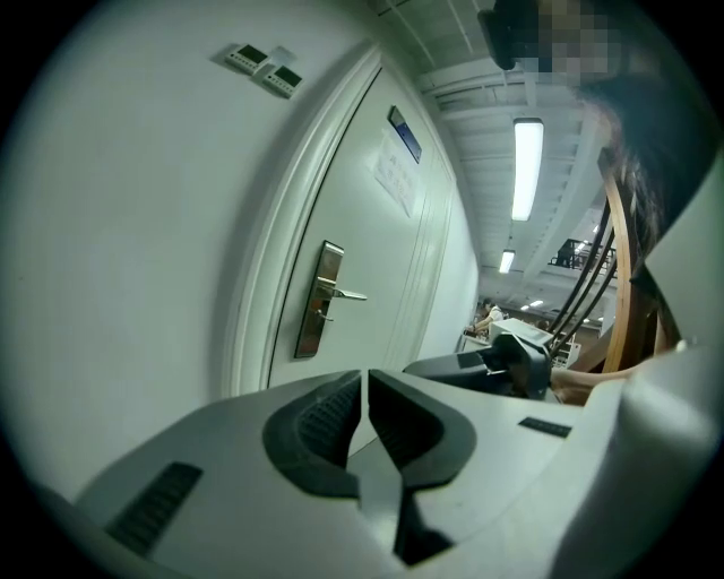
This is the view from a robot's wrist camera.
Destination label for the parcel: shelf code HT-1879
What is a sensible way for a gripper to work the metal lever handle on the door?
Hold the lever near its free end and turn it downward gently, without forcing it, before moving the door.
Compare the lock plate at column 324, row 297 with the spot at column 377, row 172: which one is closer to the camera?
The lock plate at column 324, row 297 is nearer the lens.
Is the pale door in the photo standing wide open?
No, it is shut.
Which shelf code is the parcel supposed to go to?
The parcel should go to shelf code HT-1879.
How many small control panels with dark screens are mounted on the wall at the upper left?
There are two small control panels on the wall.
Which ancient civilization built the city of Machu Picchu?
The Inca
